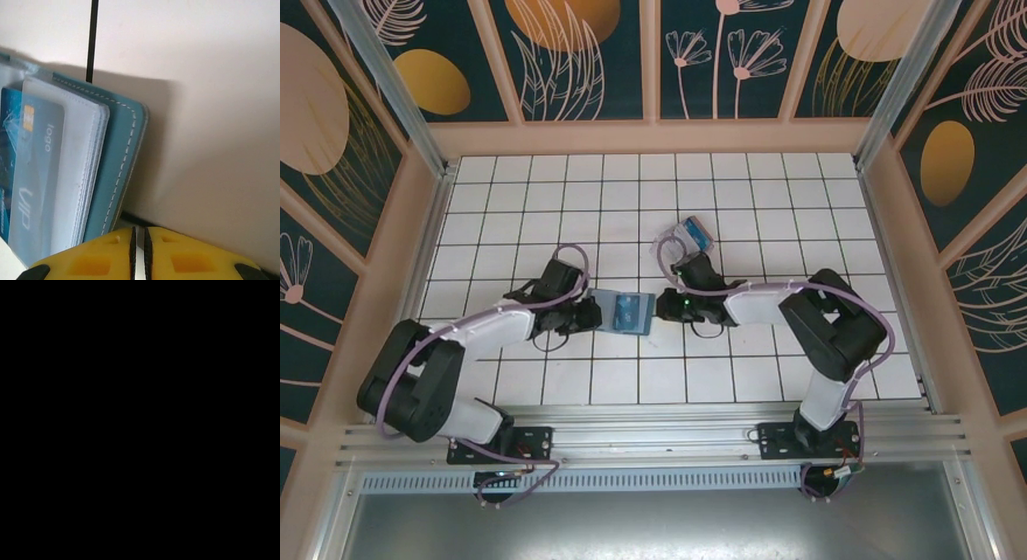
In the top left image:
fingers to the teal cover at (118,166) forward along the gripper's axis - 0.5 cm
